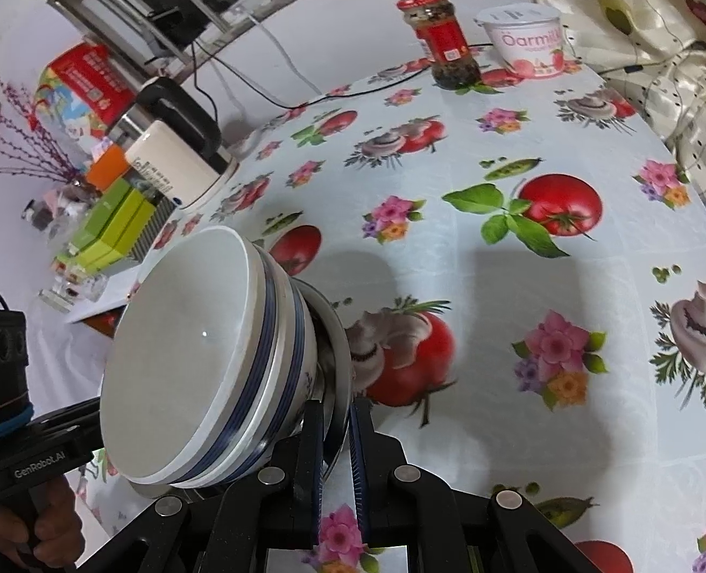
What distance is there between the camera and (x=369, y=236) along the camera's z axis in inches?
11.05

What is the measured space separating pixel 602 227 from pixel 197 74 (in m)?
0.834

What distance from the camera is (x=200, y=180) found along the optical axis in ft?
1.690

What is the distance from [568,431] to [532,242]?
125mm

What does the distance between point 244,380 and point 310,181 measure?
0.329 m

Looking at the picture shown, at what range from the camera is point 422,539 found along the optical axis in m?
0.051

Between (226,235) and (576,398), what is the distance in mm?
188

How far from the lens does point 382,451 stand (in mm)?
84

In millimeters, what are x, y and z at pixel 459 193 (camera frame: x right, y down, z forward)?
(88, -79, 259)

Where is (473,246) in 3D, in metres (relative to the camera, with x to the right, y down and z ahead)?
(0.086, -0.030, 0.224)

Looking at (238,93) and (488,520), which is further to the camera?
(238,93)

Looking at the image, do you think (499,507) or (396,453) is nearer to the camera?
(499,507)

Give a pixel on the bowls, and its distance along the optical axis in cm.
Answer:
(201, 356), 15.2 cm

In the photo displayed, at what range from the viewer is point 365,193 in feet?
1.040

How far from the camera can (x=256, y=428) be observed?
9.5cm

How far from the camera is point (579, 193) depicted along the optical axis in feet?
0.664

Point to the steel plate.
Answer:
(343, 345)

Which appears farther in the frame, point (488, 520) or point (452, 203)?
point (452, 203)

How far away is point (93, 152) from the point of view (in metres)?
0.599
